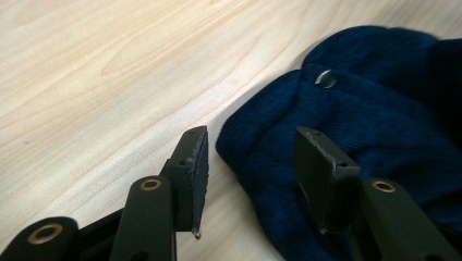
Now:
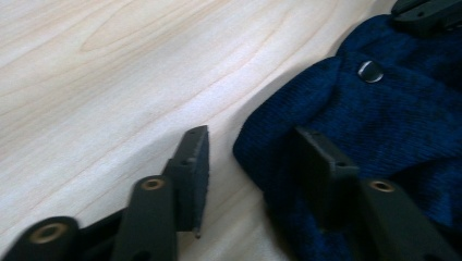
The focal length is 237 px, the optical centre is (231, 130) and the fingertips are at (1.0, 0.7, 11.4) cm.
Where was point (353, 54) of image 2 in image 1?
[311, 67]
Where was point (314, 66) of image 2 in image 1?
[278, 79]
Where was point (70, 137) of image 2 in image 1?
[95, 136]
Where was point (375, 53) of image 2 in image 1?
[330, 64]
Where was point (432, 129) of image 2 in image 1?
[363, 126]
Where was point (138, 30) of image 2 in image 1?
[143, 57]
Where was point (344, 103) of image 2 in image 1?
[302, 109]
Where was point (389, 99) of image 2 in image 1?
[339, 101]
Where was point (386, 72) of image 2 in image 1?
[338, 78]
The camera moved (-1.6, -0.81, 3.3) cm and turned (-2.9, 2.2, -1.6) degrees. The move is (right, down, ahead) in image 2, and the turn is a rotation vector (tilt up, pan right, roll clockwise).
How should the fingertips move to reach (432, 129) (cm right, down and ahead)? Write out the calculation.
Same point in image 1: (363, 126)
Lens distortion: small
Without the rotation = (363, 126) rotated by (2.9, -2.2, 1.6) degrees = (352, 118)
Shift in x = 352 − 432 = -80 px
Pixels from centre = 352 − 231 = 121 px
Depth = (focal length × move right − pixels from centre × move ahead) / shift = (237 × (-1.6) − 121 × 3.3) / (-80) = (-379.2 − 399.3) / (-80) = -778.5 / (-80) = 9.7 cm
Right of the camera = (x − centre x) × depth / focal length = (432 − 231) × 9.7 / 237 = 8.2 cm
Down from the camera = (y − centre y) × depth / focal length = (129 − 130) × 9.7 / 237 = 0.0 cm
From the fingertips = (right, down, depth) − fingertips = (8.2, 0.0, 9.7) − (1.0, 0.7, 11.4) = (7.2, -0.7, -1.7) cm
Between the fingers? no
